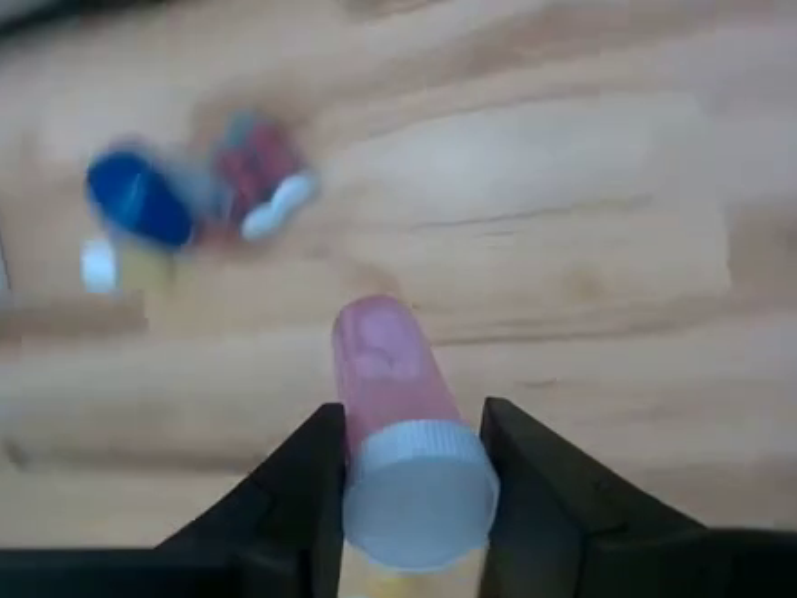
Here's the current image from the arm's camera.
Q1. Depth to the pink medicine bottle seen at (398, 452), please.
A: 8.7 centimeters B: 16.4 centimeters
A1. A

